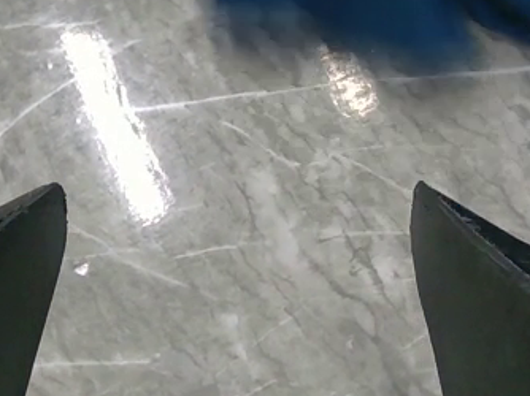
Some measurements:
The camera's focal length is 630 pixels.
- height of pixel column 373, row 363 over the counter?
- Its height is 0.0 centimetres.
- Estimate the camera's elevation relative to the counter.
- It's 30.7 centimetres up.
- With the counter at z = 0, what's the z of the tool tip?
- I'd estimate 15.9 centimetres.
